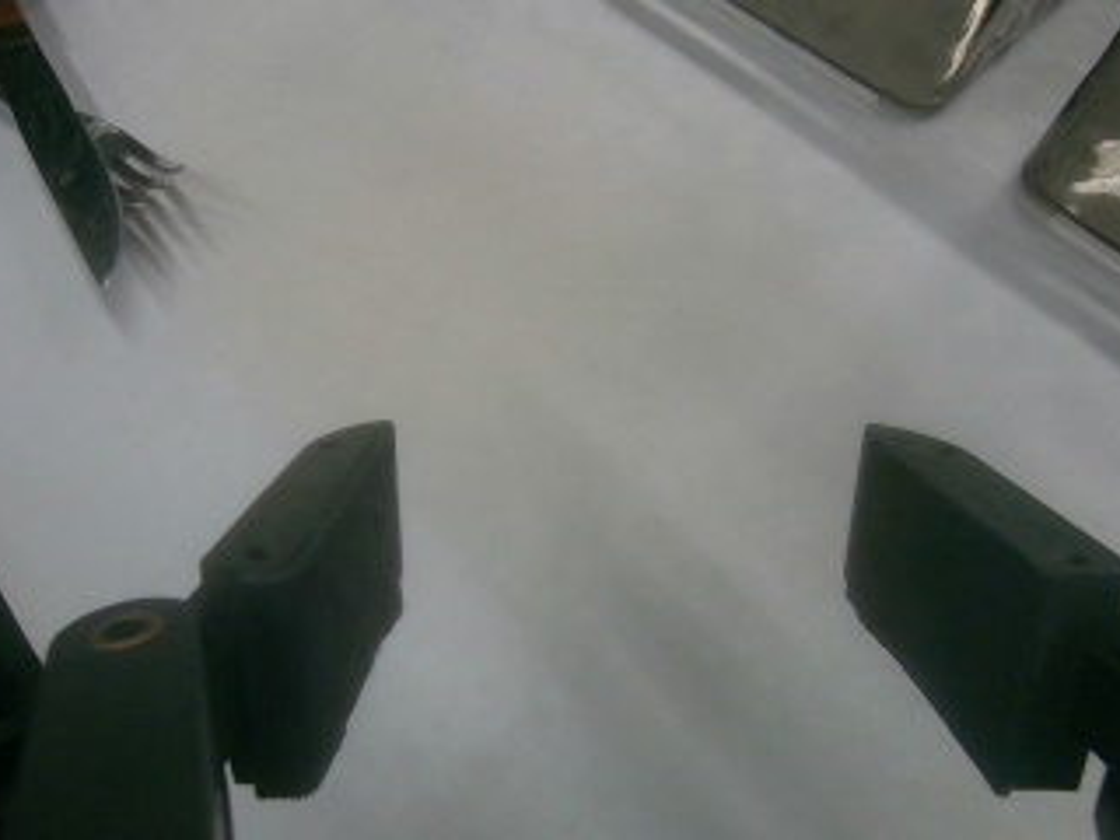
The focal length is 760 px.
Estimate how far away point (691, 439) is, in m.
0.169
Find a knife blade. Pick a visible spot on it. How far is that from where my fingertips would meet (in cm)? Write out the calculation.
Where the fingertips would meet: pixel (615, 464), depth ≈ 11.2 cm
Knife blade: pixel (54, 131), depth ≈ 19.7 cm
Ahead = object depth - fingertip depth = 19.7 - 11.2 = 8.5 cm
Right of the fingertips ≈ -14.0 cm
Down from the fingertips ≈ -8.2 cm
Distance = √(ahead² + right² + down²) = √(8.5² + (-14.0)² + (-8.2)²) = 18.3 cm
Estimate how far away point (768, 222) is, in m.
0.192
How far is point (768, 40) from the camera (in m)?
0.217
